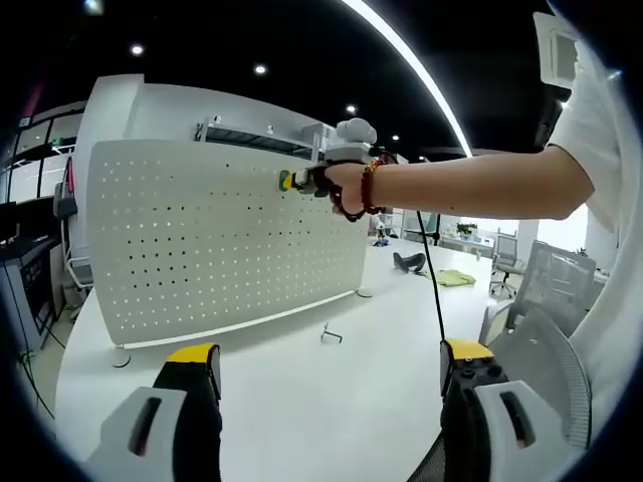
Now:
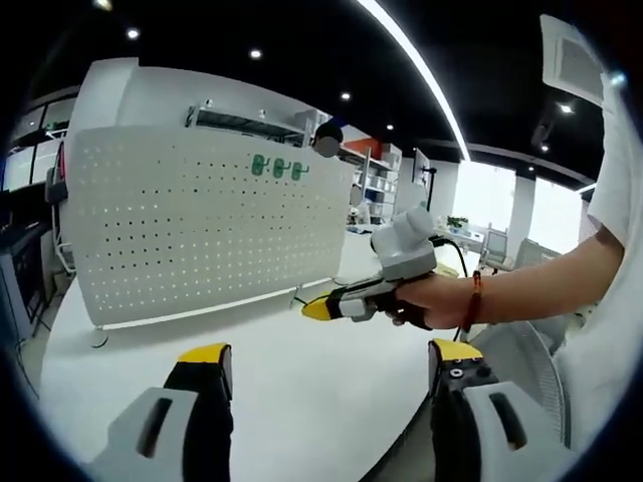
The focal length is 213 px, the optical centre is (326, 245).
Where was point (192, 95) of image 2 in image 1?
[199, 112]
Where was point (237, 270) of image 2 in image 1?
[256, 288]
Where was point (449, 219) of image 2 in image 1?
[459, 226]
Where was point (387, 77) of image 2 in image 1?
[390, 87]
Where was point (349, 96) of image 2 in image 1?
[354, 109]
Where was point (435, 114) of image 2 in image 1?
[439, 122]
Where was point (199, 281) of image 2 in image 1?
[217, 300]
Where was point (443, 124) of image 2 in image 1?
[447, 130]
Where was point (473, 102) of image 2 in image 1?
[476, 107]
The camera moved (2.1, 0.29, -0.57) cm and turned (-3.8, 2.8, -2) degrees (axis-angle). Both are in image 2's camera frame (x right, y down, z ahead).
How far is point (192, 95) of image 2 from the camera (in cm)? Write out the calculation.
Same point in image 1: (199, 112)
Lens distortion: too large to triangulate
Depth by eye ≈ 178.4 cm
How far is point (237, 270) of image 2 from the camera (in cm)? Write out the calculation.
Same point in image 1: (256, 288)
Lens distortion: small
Corrected for the turn = (256, 288) rotated by (3.8, -2.8, 2) degrees = (244, 271)
Parallax in x = 244 - 237 = 7 px, too small to triangulate
Depth by eye ≈ 43.8 cm
